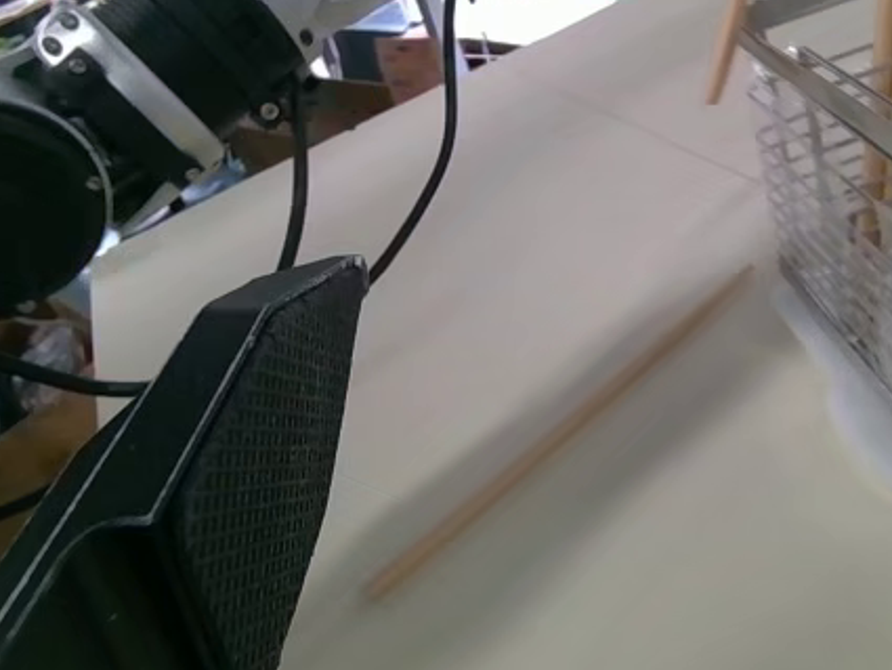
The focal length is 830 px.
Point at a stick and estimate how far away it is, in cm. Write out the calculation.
Position in the image: (540, 454)
Edge pixels: (368, 598), (751, 276)
Apparent span = sqrt((751 - 368)^2 + (598 - 276)^2) = 500 px
Physical span ≈ 22.7 cm
Distance = focal length * physical span / apparent span = 830 * 22.7 / 500 = 37.7 cm
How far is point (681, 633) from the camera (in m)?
0.27
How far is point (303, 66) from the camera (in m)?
0.27
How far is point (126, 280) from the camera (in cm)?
63.0
